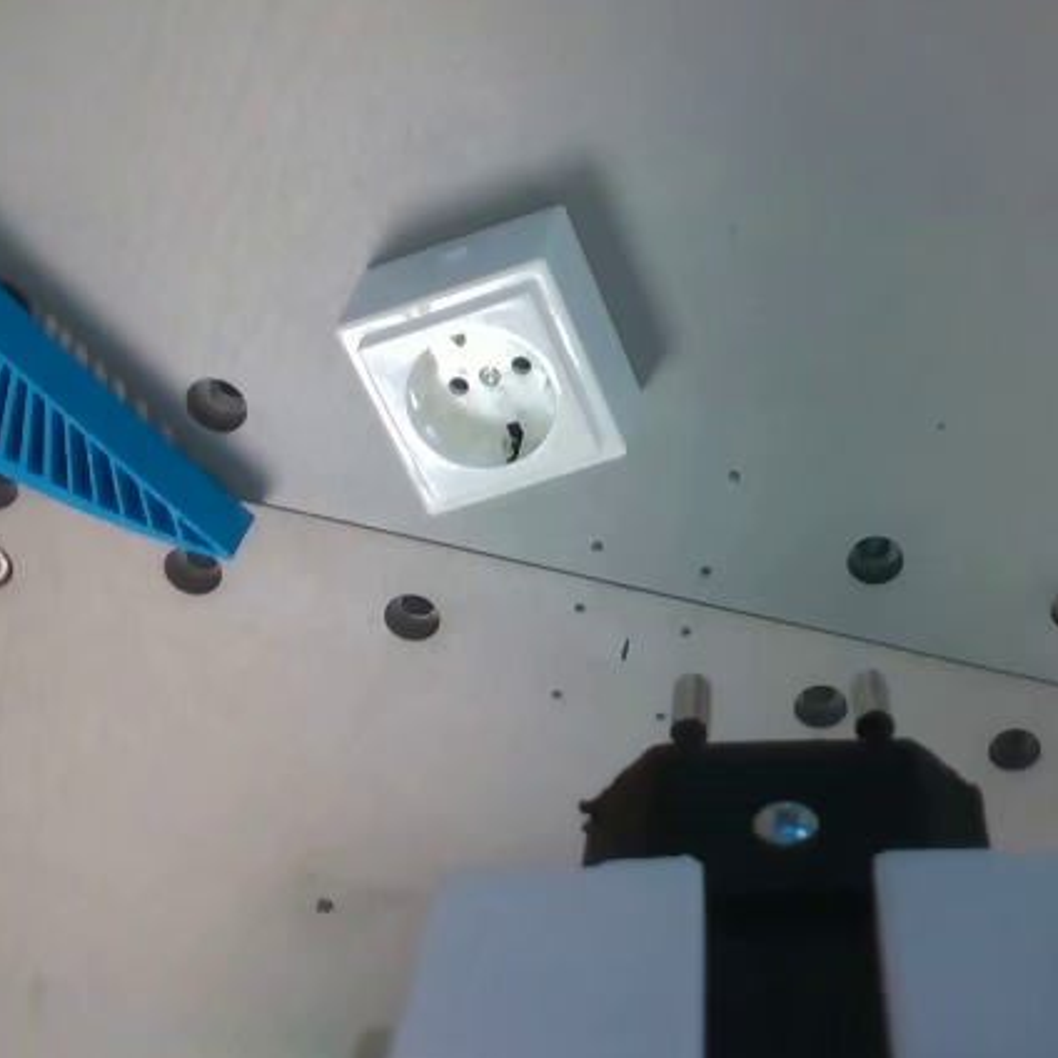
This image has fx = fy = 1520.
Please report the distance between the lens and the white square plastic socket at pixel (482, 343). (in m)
The white square plastic socket at pixel (482, 343) is at a depth of 0.416 metres.
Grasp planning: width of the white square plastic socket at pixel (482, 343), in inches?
The estimated width of the white square plastic socket at pixel (482, 343) is 2.8 inches.
